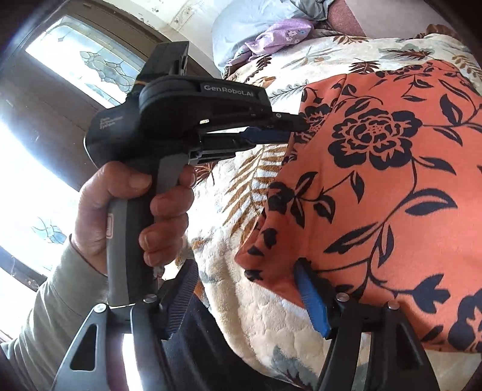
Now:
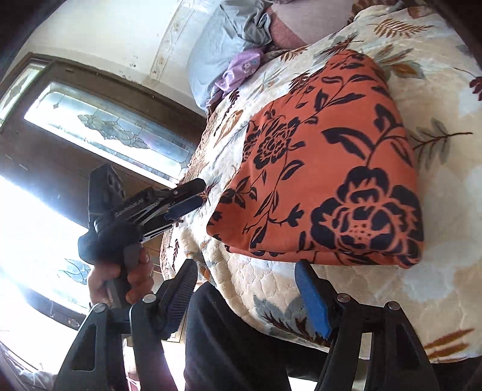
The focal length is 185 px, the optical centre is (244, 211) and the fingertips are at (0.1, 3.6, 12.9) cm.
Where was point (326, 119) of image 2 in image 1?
[477, 149]
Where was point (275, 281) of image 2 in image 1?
[322, 344]
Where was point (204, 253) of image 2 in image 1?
[197, 257]
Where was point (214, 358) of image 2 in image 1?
out of view
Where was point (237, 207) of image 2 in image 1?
[292, 223]
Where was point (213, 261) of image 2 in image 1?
[213, 277]
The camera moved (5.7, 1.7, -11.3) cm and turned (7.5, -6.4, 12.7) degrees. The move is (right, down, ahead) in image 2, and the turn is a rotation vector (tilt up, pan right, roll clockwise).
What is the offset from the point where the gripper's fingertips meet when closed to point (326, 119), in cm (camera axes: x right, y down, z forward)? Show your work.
In image 1: (477, 149)
Lens distortion: too large to triangulate
Depth by eye ~ 15.1 cm
Right of the camera ~ 8.0 cm
Down from the camera ~ -9.0 cm
From the fingertips = (right, down, depth) - fingertips = (8.0, -9.0, 15.1) - (0.1, 3.6, 12.9) = (7.9, -12.6, 2.2) cm
Is that point where the fingertips would close? no
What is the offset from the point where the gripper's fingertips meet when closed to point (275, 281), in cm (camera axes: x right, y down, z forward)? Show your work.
In image 1: (322, 344)
Lens distortion: too large to triangulate
Depth by eye ~ 19.6 cm
Right of the camera ~ 3.5 cm
Down from the camera ~ 7.9 cm
From the fingertips = (right, down, depth) - fingertips = (3.5, 7.9, 19.6) - (0.1, 3.6, 12.9) = (3.4, 4.3, 6.7) cm
Is that point where the fingertips would close? no
